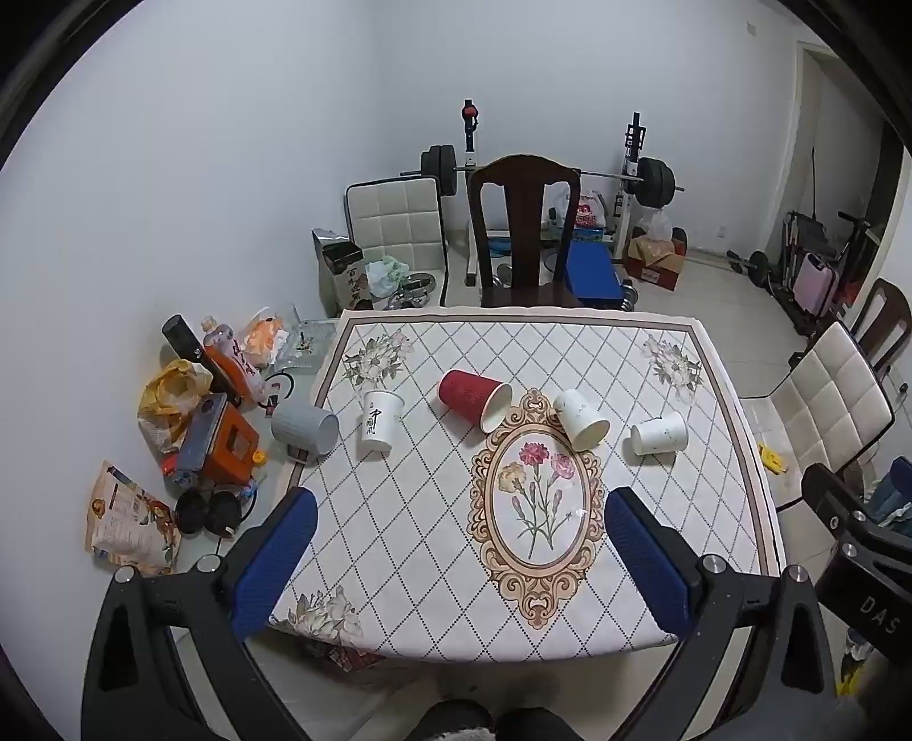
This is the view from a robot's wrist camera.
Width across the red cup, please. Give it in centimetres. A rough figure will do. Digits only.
8
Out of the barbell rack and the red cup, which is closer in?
red cup
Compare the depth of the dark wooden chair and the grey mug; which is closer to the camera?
grey mug
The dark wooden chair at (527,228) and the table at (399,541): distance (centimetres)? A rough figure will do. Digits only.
119
